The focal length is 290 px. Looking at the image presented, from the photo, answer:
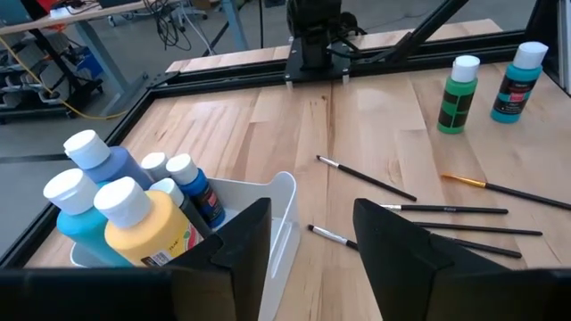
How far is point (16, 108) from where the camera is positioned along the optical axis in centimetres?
252.2

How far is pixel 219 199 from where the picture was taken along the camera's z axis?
1.151ft

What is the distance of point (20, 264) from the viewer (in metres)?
0.37

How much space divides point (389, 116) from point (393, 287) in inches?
15.83

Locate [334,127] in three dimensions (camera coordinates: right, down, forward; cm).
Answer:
(7.2, -5.6, 44.8)

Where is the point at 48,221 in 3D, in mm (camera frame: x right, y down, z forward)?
(-337, 82, 402)

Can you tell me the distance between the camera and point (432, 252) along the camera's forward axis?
2.51 inches

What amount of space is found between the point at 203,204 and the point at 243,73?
380 millimetres

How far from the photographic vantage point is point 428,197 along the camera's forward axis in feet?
1.07

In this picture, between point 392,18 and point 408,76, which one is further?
point 392,18

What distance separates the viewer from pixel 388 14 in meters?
2.92

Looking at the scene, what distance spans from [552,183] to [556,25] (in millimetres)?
276

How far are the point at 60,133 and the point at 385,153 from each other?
284.7cm

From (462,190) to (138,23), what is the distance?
4942mm

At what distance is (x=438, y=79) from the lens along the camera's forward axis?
1.586 feet

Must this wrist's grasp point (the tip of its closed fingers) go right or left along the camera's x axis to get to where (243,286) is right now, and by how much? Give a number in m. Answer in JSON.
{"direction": "left", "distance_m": 0.021}

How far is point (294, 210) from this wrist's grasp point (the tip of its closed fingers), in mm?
166

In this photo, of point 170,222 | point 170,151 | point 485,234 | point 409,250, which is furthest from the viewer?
point 170,151

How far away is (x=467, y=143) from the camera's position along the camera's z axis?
37.4 cm

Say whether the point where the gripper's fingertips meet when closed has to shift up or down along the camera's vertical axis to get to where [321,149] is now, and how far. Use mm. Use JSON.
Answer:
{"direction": "up", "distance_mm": 39}

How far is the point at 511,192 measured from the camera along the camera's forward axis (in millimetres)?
309

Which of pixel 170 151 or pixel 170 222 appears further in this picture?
pixel 170 151

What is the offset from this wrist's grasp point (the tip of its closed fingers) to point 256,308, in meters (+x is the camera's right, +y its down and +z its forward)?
(-0.019, 0.023, -0.027)

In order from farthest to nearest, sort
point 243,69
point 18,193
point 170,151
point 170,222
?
point 18,193 > point 243,69 > point 170,151 > point 170,222

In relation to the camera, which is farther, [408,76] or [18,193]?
[18,193]

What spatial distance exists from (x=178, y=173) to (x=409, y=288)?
0.26 metres

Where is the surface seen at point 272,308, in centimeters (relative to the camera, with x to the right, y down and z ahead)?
(-1.4, 13.1, 26.0)
